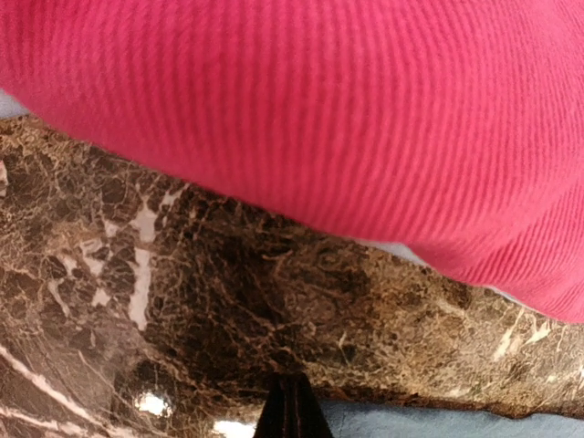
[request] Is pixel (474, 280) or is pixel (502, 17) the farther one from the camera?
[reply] Pixel (474, 280).
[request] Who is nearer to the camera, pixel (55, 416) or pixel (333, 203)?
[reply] Pixel (333, 203).
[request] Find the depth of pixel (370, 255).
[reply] 0.10 meters.
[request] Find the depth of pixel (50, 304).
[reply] 0.09 meters.
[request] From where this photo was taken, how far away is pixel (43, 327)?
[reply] 0.08 meters.
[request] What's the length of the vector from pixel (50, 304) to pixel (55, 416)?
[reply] 0.05 meters.
